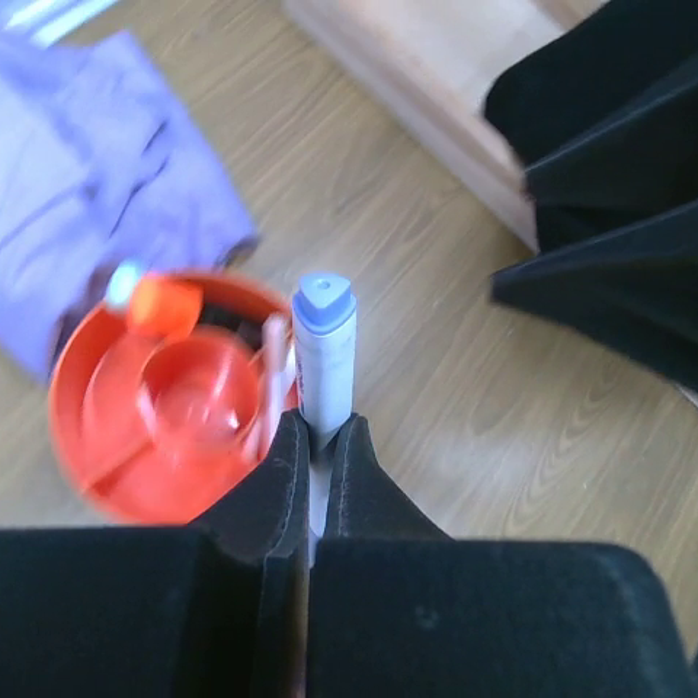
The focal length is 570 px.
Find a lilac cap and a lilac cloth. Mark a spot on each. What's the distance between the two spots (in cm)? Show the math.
Lilac cap: at (323, 301), depth ≈ 11.1 cm
Lilac cloth: at (41, 167), depth ≈ 36.5 cm
Difference across the image ≈ 22.6 cm
Depth difference = 36.5 - 11.1 = 25.4 cm
Straight-line distance = √(difference across the image² + depth difference²) = √(22.6² + 25.4²) = 34.0 cm
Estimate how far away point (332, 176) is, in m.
0.47
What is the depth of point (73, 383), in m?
0.30
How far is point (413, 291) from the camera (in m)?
0.47
